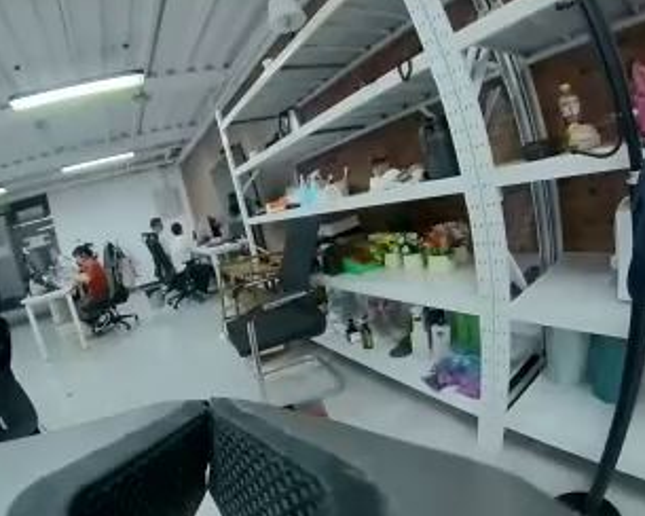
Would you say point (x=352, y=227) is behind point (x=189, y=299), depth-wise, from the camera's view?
Nope.
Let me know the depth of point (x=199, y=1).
2.12 m.
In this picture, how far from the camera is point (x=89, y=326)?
3.35 m.
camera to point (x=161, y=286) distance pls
4.67 m.
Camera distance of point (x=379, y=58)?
1.89 m.
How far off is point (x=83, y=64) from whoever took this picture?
2.18 m.
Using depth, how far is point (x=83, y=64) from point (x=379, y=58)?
2.70 m.
